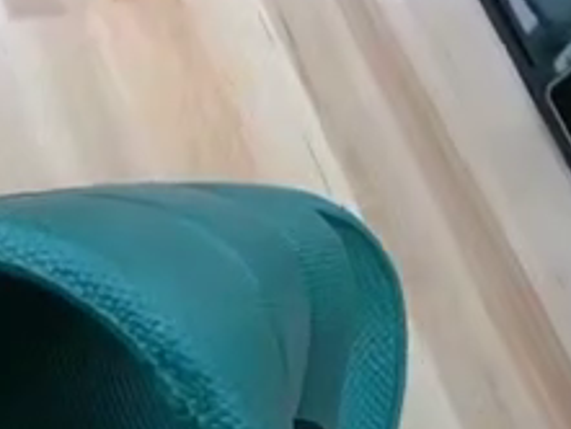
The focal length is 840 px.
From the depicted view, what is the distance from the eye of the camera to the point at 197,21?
438 millimetres

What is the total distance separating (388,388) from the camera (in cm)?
18.1

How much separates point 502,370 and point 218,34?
0.220 m

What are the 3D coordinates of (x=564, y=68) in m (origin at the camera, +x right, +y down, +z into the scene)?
(0.149, -0.078, 0.488)

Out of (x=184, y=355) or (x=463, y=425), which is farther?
(x=463, y=425)

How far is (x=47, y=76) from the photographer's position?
39.0 centimetres

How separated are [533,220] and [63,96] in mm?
254

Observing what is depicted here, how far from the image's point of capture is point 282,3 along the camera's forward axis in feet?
1.528

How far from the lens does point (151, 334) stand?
74 millimetres

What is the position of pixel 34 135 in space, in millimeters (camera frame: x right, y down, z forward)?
(-114, -36, 374)

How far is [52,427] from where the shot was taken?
12.6 cm

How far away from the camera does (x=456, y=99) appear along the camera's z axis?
0.485m

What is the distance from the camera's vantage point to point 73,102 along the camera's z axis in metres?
0.390

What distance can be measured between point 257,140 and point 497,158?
140mm

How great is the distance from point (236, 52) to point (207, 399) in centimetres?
38.0

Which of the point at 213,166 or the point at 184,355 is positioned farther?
the point at 213,166

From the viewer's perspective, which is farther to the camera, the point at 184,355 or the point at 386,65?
the point at 386,65

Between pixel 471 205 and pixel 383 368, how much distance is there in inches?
11.33

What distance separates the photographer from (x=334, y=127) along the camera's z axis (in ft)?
1.452

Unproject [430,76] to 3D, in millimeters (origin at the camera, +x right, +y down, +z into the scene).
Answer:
(77, -75, 485)

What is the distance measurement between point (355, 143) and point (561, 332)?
14.3cm
